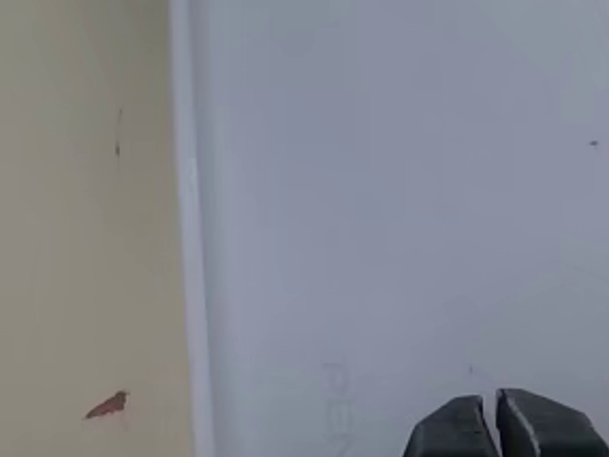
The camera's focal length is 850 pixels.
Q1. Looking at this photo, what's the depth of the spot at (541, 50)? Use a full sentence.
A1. The camera sees the spot at (541, 50) at a depth of 15.1 centimeters.

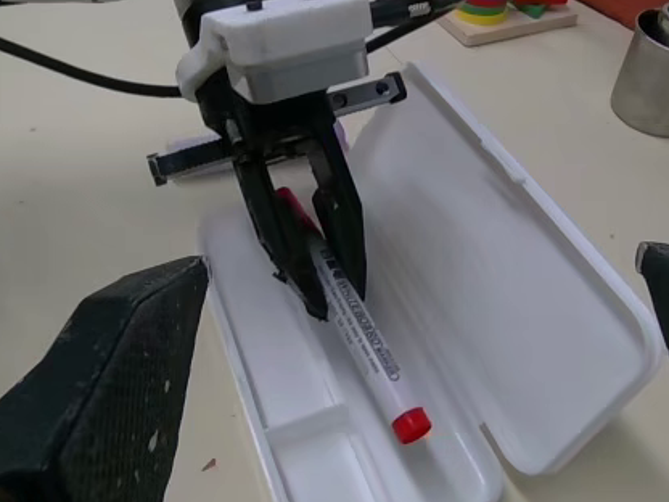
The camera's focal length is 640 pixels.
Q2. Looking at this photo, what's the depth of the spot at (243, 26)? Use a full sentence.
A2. The camera sees the spot at (243, 26) at a depth of 19.8 centimeters.

